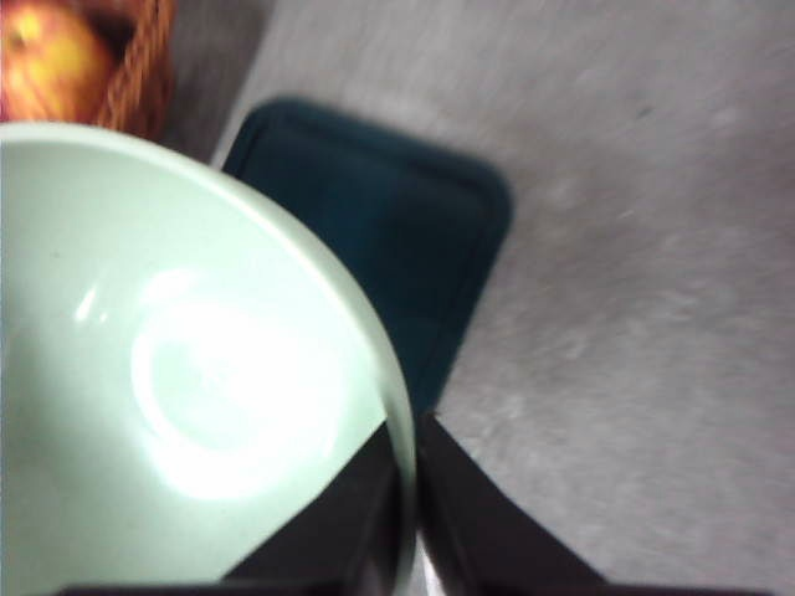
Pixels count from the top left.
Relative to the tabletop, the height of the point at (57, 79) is 6.3cm.
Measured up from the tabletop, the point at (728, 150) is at 0.0cm.
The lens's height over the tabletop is 28.7cm.
